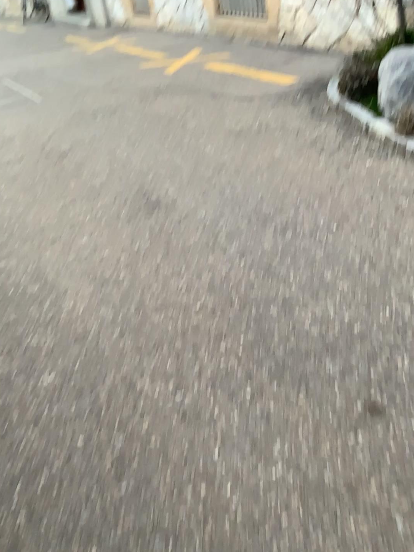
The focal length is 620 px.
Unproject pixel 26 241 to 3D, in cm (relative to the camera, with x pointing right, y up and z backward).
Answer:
(-98, 19, -337)

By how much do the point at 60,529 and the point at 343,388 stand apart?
0.91m

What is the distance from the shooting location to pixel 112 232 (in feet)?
10.7

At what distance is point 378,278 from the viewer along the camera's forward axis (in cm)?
239

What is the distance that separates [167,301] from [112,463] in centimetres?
87

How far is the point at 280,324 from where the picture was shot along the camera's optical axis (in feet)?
7.41

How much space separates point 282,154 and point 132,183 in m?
0.95

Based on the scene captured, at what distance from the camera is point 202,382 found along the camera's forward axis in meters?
2.06

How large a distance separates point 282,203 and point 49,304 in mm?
1278

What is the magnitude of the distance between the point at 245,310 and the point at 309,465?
0.83m

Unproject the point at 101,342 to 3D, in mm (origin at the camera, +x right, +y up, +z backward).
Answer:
(-408, -255, -2387)

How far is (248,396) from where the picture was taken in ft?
6.39

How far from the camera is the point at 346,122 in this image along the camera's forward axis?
412cm

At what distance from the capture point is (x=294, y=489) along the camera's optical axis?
5.26 feet

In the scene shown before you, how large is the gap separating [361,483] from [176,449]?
0.54 m

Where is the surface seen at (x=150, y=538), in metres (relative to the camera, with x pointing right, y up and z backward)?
(-0.14, -0.66, -1.56)

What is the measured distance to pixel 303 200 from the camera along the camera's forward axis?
10.3 feet

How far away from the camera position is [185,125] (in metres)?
4.75
